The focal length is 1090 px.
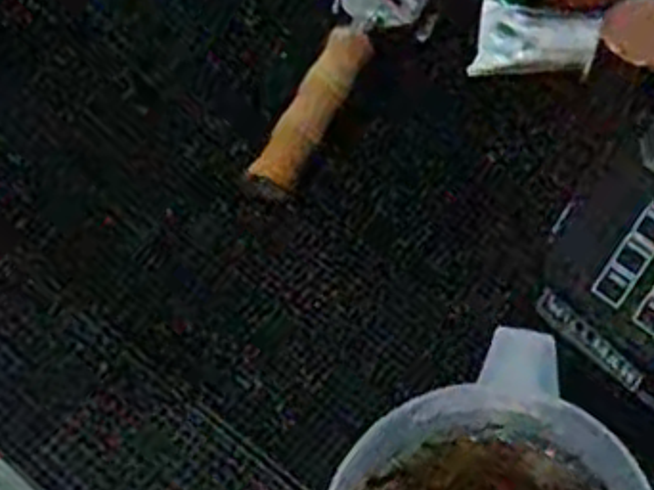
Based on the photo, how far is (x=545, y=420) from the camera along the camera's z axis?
43.4cm

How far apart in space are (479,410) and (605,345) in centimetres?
12.2

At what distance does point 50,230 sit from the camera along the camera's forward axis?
3.158ft

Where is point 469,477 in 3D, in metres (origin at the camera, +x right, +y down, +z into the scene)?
(0.058, 0.095, 0.436)

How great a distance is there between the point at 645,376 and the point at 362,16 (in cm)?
38.0

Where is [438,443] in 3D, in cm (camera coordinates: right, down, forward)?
(4.6, 8.1, 43.9)

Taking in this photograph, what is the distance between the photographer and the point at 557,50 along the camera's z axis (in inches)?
31.75

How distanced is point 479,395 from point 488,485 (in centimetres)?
3.7

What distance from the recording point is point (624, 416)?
20.72 inches

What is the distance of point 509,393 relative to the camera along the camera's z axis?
1.442ft

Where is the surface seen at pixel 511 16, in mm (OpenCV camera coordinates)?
(134, -165, 788)

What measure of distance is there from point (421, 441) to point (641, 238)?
165 millimetres

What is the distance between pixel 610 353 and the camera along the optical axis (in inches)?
20.87

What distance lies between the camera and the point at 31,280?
948mm

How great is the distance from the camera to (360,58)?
799 millimetres

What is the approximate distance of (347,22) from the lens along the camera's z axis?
2.693 feet

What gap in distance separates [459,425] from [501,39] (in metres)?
0.43

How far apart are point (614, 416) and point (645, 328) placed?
4.7cm
